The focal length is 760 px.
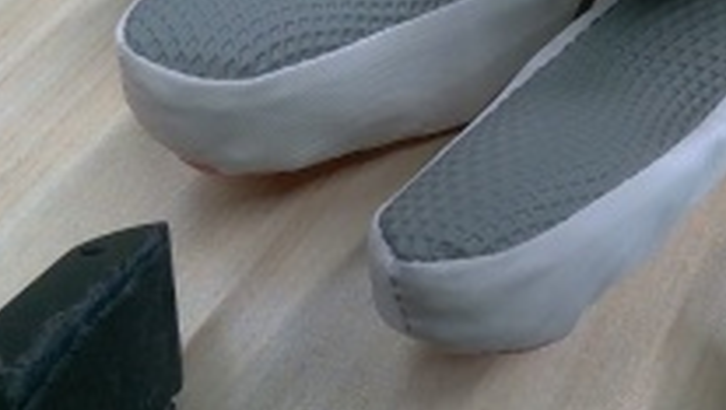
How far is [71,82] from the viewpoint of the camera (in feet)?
0.430

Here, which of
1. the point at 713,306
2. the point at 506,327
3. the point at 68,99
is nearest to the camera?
the point at 506,327

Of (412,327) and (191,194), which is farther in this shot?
(191,194)

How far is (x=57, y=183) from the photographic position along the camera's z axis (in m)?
0.122

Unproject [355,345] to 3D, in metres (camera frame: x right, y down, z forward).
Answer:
(-0.001, 0.020, 0.107)

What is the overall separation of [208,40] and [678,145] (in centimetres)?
5.7

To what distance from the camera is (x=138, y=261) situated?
0.083m

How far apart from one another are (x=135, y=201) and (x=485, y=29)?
0.193 ft

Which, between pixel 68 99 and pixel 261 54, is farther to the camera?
pixel 68 99

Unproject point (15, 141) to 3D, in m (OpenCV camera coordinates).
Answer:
(-0.055, -0.010, 0.126)

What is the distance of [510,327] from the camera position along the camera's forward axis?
0.273 feet

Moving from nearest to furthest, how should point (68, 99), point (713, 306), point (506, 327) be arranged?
point (506, 327) < point (713, 306) < point (68, 99)

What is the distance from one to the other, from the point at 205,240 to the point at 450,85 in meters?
0.043

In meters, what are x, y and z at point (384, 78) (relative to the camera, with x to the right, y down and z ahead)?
(0.003, -0.017, 0.101)

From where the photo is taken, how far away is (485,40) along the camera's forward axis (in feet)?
0.343

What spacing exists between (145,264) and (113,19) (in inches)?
2.73

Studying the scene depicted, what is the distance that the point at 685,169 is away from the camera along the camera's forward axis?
8.5cm

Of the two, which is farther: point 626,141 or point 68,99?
point 68,99

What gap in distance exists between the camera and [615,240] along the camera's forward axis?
0.082 meters

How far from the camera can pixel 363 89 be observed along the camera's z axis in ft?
0.329

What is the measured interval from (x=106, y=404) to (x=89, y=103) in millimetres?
68

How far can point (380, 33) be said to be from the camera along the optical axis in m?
0.098
